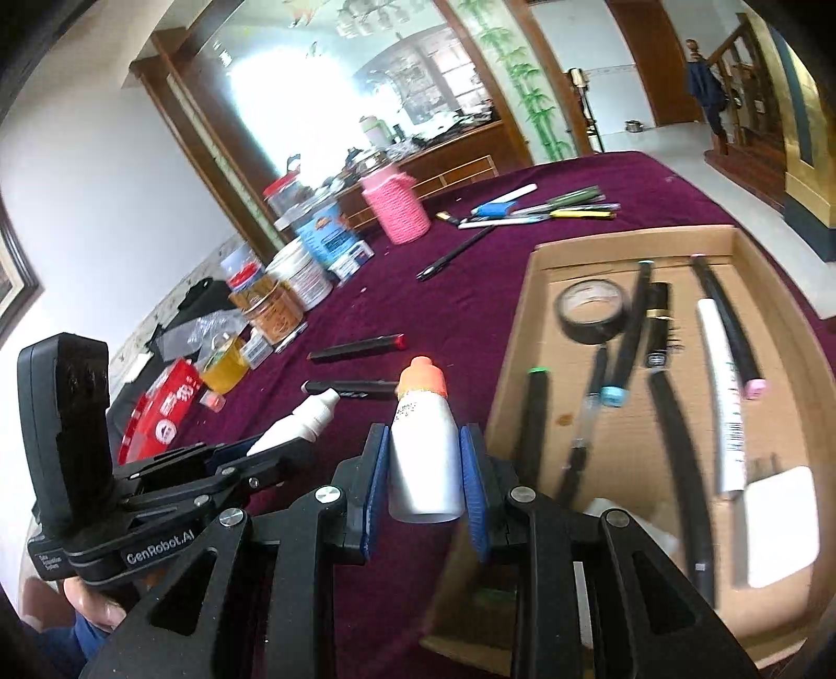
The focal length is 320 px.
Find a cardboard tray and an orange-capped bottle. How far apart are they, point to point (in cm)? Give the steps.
Cardboard tray: pixel (528, 335), depth ≈ 21.9 cm
Orange-capped bottle: pixel (424, 449), depth ≈ 10.8 cm
Gap in the image plane ≈ 8.9 cm
Depth gap = 21.9 − 10.8 = 11.1 cm
Total distance = √(gap in the image plane² + depth gap²) = √(8.9² + 11.1²) = 14.2 cm
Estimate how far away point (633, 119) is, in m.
2.709
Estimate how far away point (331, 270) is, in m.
0.560
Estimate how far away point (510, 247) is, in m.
0.376
